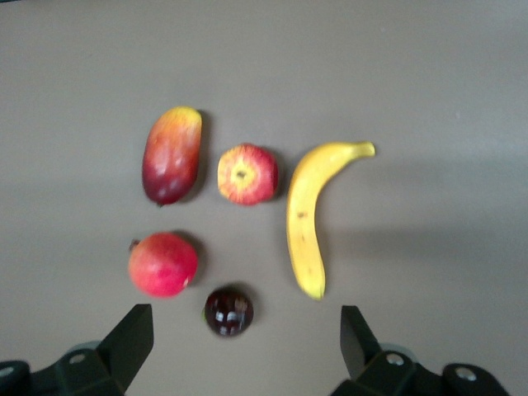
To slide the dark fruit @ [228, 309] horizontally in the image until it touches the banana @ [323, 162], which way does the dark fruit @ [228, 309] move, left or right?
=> Right.
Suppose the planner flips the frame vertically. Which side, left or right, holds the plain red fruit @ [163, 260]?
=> Left.
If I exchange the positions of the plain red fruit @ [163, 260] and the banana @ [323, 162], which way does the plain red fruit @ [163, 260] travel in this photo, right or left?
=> Right.
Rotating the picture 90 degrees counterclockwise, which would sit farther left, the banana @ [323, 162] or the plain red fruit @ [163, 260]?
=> The banana.
